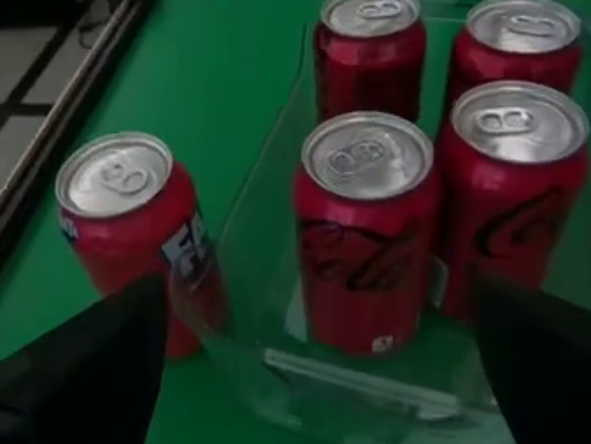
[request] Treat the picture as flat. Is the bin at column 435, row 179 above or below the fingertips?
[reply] In the picture, the bin at column 435, row 179 is above the fingertips.
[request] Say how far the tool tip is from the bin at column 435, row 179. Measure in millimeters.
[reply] 145 millimeters, roughly.
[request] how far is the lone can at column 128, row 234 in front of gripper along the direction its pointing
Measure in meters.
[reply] 0.135 meters or so.
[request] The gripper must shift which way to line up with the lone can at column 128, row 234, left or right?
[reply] Left for the lone can at column 128, row 234.
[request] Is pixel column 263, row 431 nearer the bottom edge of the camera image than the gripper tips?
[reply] Yes.
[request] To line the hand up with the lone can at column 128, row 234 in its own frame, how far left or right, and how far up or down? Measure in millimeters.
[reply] Move 70 millimeters to the left and 44 millimeters down.
